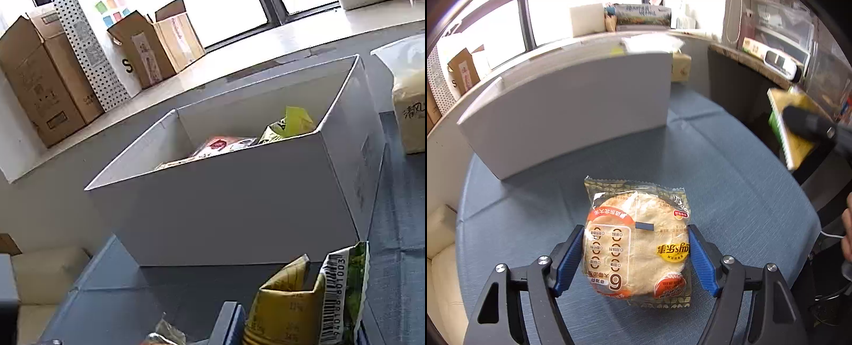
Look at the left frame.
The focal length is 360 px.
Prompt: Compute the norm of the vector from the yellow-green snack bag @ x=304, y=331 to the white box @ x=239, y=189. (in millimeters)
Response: 204

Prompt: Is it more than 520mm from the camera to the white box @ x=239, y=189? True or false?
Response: False.

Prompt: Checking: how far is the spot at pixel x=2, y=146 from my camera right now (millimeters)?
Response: 964

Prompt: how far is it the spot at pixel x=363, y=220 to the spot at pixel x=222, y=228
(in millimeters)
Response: 125

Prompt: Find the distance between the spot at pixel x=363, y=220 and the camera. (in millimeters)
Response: 280

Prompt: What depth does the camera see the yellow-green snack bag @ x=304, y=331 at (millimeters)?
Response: 87

